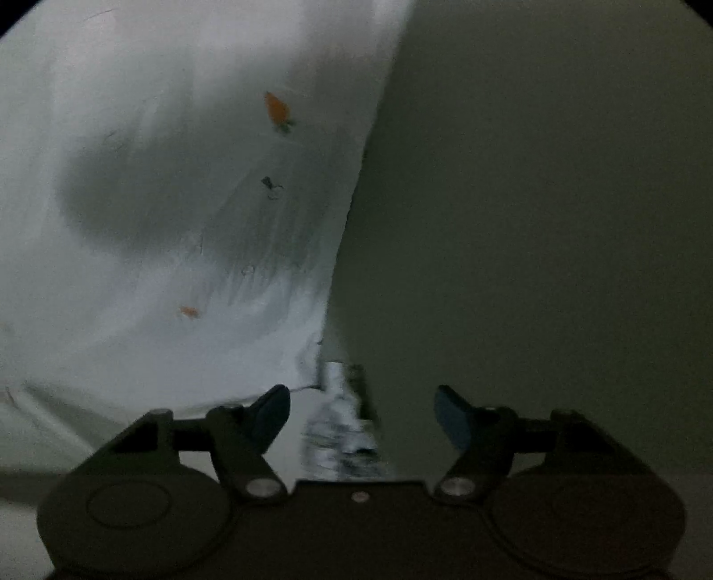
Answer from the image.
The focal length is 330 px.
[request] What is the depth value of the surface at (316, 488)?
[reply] 2.2 inches.
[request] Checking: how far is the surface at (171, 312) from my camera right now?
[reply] 23.8 inches.
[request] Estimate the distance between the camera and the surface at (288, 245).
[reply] 24.7 inches.
